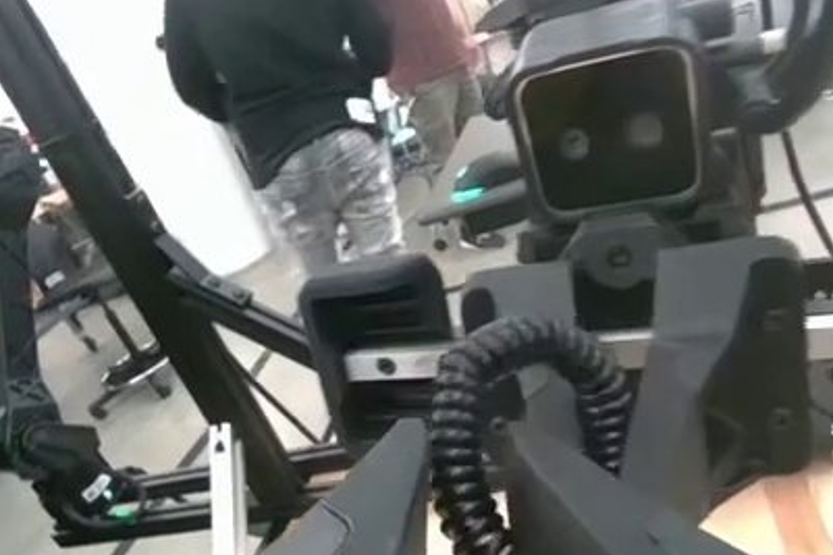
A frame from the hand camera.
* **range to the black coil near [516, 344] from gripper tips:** 21 mm.
